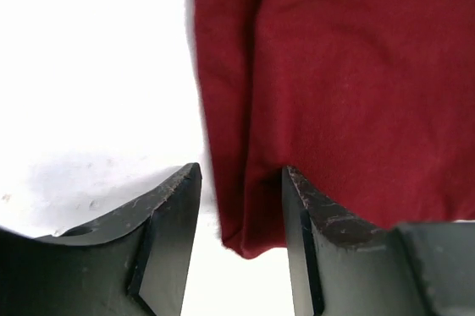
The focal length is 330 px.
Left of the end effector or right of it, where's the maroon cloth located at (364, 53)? right
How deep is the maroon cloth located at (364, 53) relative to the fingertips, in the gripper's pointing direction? 43 millimeters
